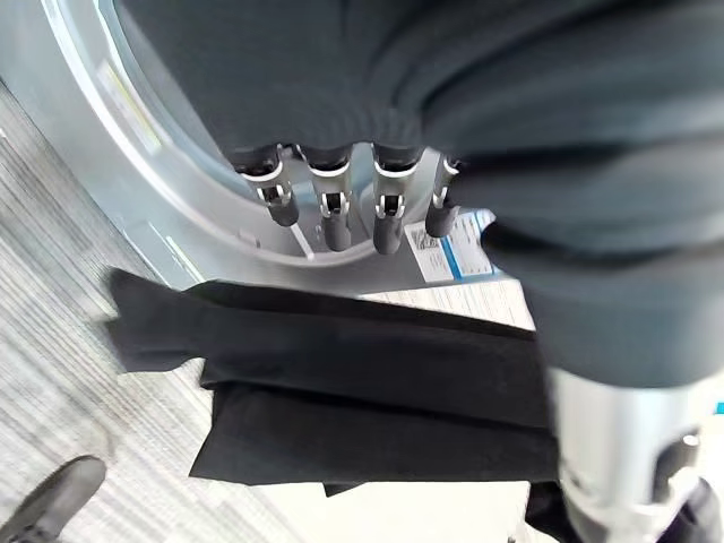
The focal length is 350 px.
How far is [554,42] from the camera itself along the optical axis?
0.046 m

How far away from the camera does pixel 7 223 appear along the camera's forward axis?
44.7 cm

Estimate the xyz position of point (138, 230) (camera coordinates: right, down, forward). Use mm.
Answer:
(-344, -92, 527)

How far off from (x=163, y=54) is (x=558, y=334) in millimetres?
100

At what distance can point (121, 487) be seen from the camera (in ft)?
1.824

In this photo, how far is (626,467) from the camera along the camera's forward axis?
10.5cm

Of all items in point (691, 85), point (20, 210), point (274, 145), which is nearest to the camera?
point (691, 85)

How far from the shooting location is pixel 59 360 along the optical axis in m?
0.498

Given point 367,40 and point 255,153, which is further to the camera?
point 255,153

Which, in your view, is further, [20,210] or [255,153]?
[20,210]

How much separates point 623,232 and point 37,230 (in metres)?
0.640

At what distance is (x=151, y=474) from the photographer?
0.587 meters

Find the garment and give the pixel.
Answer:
[373, 396]

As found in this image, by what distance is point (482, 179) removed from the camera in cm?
6.7

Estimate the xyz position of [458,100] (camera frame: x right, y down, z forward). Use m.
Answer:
(0.015, -0.032, 0.059)

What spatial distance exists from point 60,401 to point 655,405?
67.0cm

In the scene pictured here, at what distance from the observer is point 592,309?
6.9 cm

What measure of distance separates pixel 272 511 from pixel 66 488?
40.6cm
